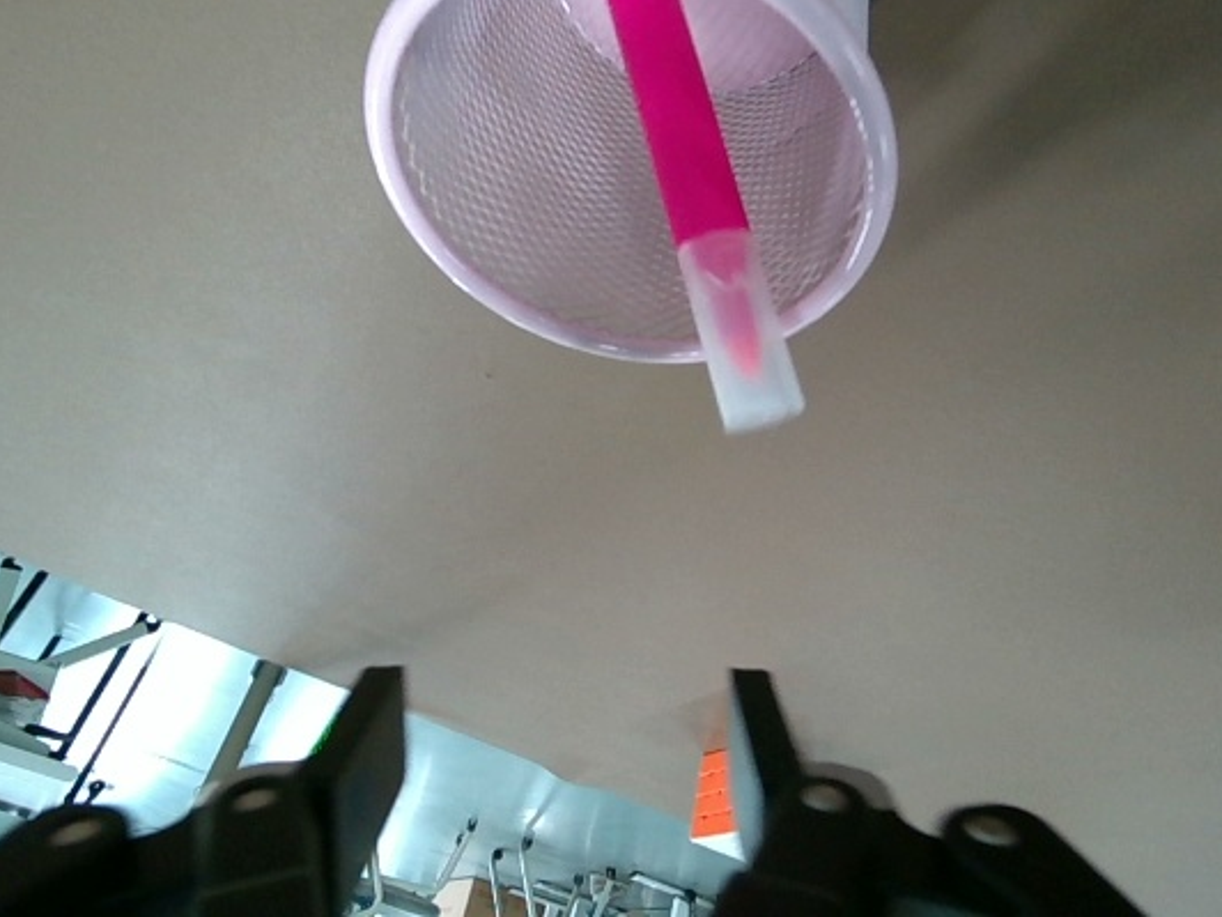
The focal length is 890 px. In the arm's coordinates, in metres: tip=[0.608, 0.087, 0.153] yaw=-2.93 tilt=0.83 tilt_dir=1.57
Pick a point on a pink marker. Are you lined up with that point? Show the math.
Pink marker: at (674, 90)
Spot straight below the gripper: (700, 173)
Gap right in the image ≈ 0.002 m
Gap up in the image ≈ 0.073 m
Image right, in the arm's axes = (cos(yaw), sin(yaw)) = (cos(-2.93), sin(-2.93)) = (-0.978, -0.210)
Image up, in the arm's axes = (-sin(yaw), cos(yaw)) = (0.210, -0.978)
Move = gap right × image right + gap up × image up = 0.002 × (-0.978, -0.210) + 0.073 × (0.210, -0.978) = (0.013, -0.072) m
Target = tip + move = (0.608, 0.087) + (0.013, -0.072) = (0.621, 0.015) m
Distance to move = √(0.013² + (-0.072)²) = 0.073 m
Lined up (within 0.02 m)? 0.073 ≥ 0.02, so no
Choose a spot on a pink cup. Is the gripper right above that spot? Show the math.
Pink cup: at (501, 159)
Spot straight below the gripper: (700, 173)
Gap right in the image ≈ -0.034 m
Gap up in the image ≈ 0.050 m
Image right, in the arm's axes = (cos(yaw), sin(yaw)) = (cos(-2.93), sin(-2.93)) = (-0.978, -0.210)
Image up, in the arm's axes = (-sin(yaw), cos(yaw)) = (0.210, -0.978)
Move = gap right × image right + gap up × image up = -0.034 × (-0.978, -0.210) + 0.050 × (0.210, -0.978) = (0.044, -0.042) m
Target = tip + move = (0.608, 0.087) + (0.044, -0.042) = (0.652, 0.045) m
Distance to move = √(0.044² + (-0.042)²) = 0.061 m
Lined up (within 0.02 m)? 0.061 ≥ 0.02, so no
